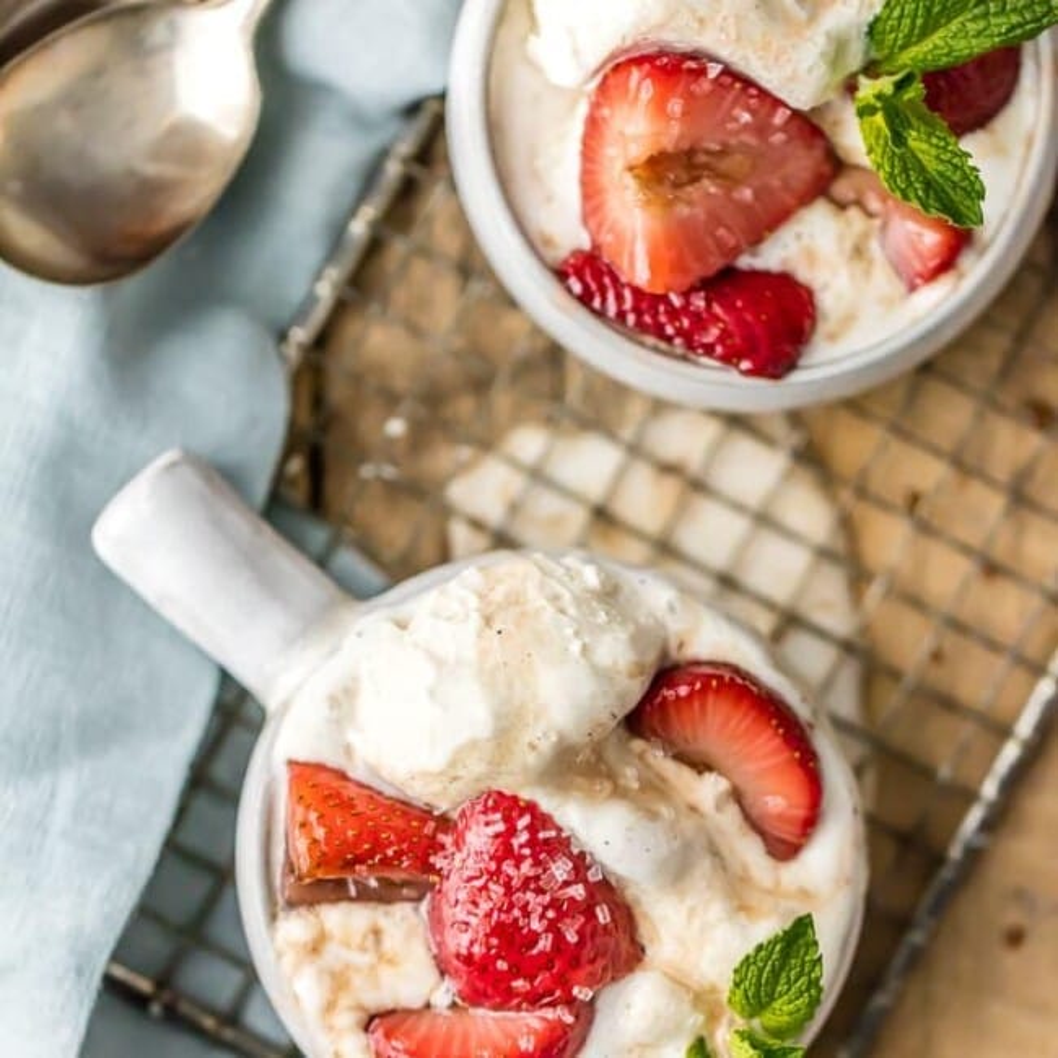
what depth is the red strawberry at (692, 166) at
Report lengths in centimeters. Tell me briefly.

63.6 cm from the camera.

what depth is pixel (150, 492) at
Report lengths in centimeters. Tell me briefly.

63.4 cm from the camera.

what depth is the scoop of vanilla ice cream at (498, 676) at
Report lengths in centimeters. Tell me briefly.

60.8 cm from the camera.

what depth is the white ceramic bowl at (262, 653) at
Report lengths in centimeters. Tell me briefly.

63.2 cm from the camera.

